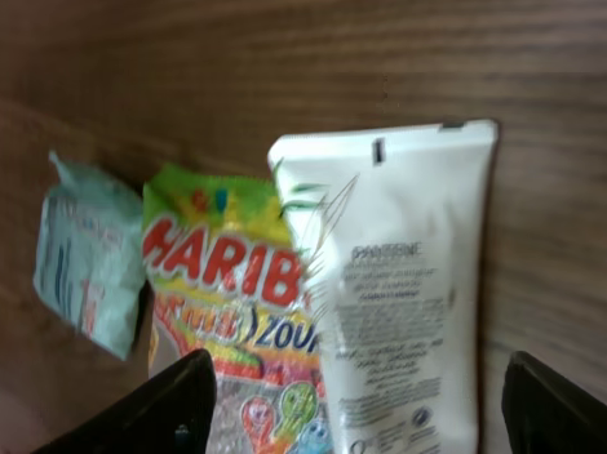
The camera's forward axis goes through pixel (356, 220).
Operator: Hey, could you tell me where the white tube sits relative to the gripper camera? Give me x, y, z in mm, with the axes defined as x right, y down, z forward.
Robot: (8, -10, 136)
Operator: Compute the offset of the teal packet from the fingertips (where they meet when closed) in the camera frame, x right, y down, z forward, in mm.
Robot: (-147, -4, 134)
